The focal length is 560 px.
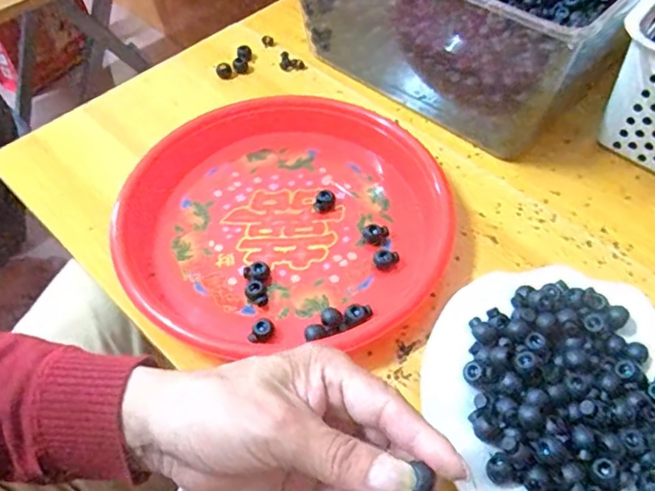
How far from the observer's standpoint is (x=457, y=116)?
0.50 meters

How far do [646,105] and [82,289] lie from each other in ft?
1.58

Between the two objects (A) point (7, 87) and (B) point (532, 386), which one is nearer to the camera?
(B) point (532, 386)

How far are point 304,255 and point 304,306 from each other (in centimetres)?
4.5

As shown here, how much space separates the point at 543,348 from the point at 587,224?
149 mm

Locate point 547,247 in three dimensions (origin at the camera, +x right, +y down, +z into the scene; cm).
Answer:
(17.4, 0.2, 44.1)

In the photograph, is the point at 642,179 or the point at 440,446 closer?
the point at 440,446

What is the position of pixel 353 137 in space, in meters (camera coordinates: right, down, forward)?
(0.023, -0.095, 0.491)

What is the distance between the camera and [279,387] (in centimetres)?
25.4

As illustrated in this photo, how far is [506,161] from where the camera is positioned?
492 mm

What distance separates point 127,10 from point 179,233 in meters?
1.38

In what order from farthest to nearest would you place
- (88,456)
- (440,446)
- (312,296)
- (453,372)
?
(312,296)
(453,372)
(88,456)
(440,446)

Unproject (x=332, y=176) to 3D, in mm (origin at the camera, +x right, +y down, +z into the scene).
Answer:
(5, -60, 483)

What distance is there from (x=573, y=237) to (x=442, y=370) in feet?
0.57

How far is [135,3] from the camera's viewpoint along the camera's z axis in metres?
1.56

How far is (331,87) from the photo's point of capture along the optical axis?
1.830ft

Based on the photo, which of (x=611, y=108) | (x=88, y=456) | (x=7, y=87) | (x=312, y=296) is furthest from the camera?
(x=7, y=87)

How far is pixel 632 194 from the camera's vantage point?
46.7cm

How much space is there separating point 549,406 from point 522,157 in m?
0.24

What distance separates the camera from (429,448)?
0.24m

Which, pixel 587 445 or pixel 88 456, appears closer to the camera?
pixel 88 456

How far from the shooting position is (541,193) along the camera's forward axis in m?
0.47

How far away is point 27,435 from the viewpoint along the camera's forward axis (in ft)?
0.89
